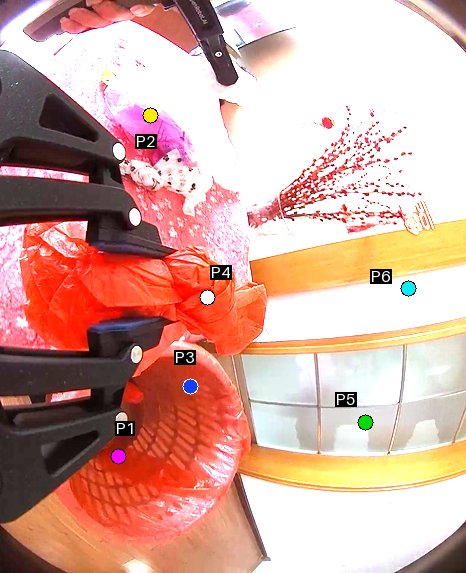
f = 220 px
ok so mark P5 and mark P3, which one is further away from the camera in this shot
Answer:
Mark P5
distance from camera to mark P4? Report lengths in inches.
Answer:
Roughly 4.1 inches
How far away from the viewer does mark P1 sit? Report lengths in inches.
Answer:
Roughly 11.0 inches
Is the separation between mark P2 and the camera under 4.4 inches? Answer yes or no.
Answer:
No
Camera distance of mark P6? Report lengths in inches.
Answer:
Roughly 24.3 inches
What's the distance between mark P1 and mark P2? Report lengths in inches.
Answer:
Roughly 21.4 inches
